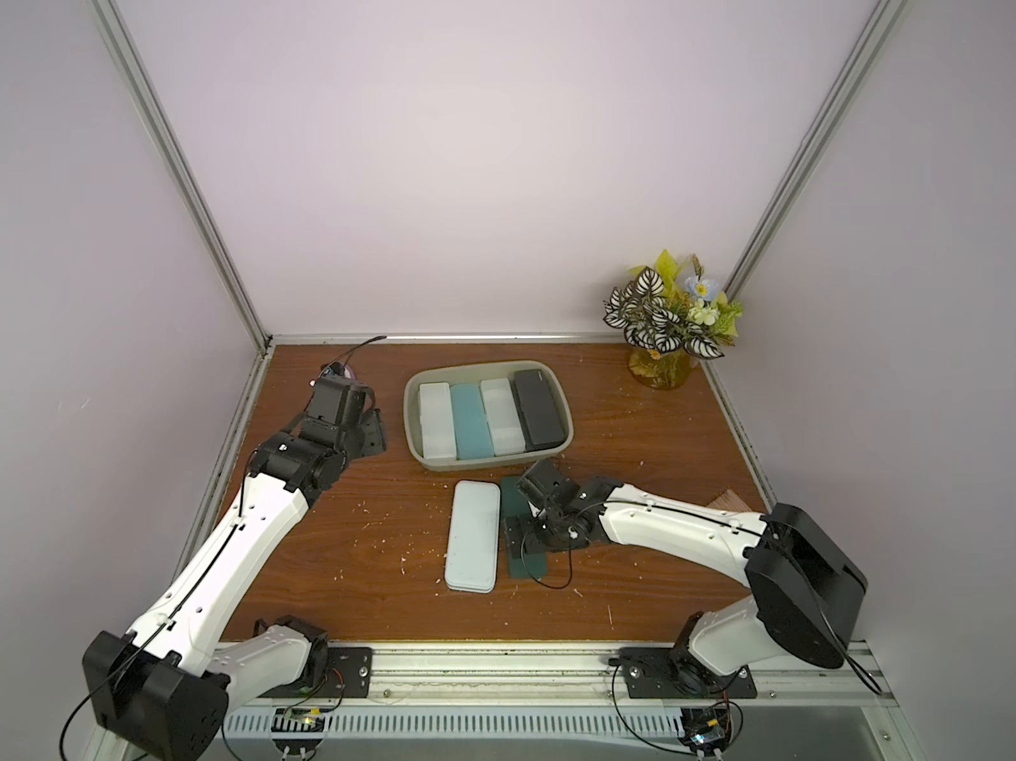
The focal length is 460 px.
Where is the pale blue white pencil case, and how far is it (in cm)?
(475, 512), 90.3 cm
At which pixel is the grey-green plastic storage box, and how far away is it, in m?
(501, 411), 1.056 m
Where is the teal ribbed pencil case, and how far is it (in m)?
(472, 430), 1.035 m
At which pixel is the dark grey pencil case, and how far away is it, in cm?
(542, 423), 101.0 cm
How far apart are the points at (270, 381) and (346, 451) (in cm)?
66.5
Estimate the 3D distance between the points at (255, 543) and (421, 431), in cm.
56.1
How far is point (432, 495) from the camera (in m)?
0.954
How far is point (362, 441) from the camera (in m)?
0.687
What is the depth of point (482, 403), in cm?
108.5
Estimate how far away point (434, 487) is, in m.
0.964
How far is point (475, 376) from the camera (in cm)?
111.3
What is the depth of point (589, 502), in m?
0.619
